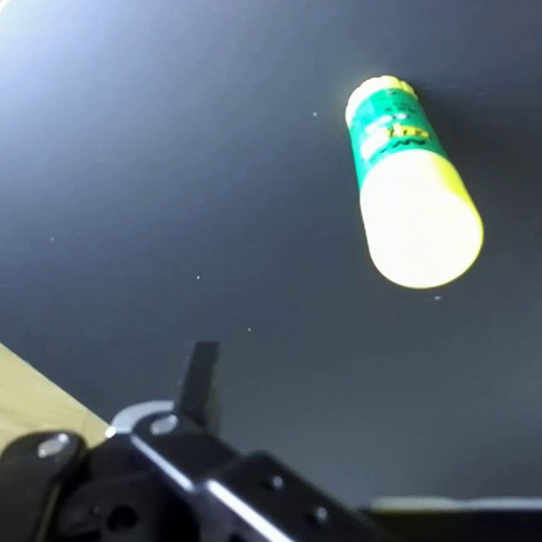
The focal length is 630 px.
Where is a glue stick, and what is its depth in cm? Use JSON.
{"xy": [423, 224], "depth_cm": 16.8}
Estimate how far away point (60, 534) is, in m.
0.092
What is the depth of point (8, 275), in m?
0.318
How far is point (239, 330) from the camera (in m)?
0.334
